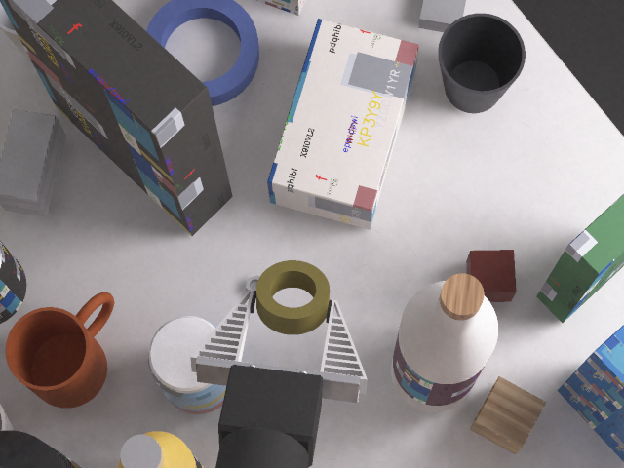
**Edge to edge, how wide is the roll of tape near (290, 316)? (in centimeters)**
5.0 centimetres

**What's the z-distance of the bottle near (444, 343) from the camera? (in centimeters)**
105.7 centimetres

